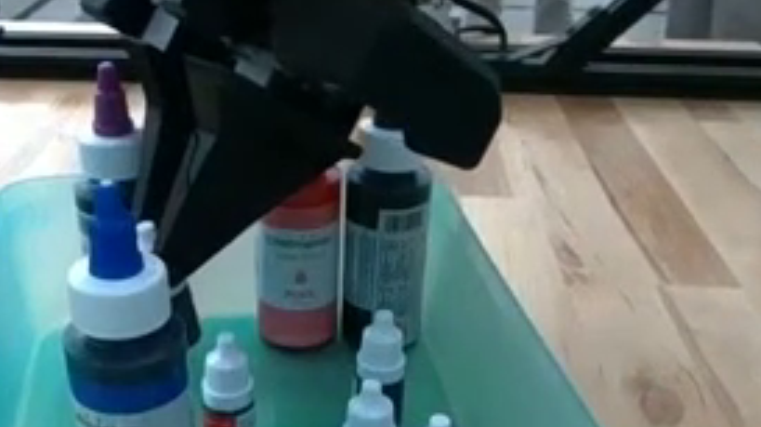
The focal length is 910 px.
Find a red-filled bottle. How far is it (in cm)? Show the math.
Pixel: (299, 277)
Endpoints: (257, 259), (338, 259)
Apparent span = 338 − 257 = 81 px
Actual span ≈ 3.4 cm
Depth = focal length × actual span ÷ apparent span = 910 × 3.4 ÷ 81 = 38.2 cm
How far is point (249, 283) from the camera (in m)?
0.434
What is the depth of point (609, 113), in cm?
66.9
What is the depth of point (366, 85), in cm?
22.7
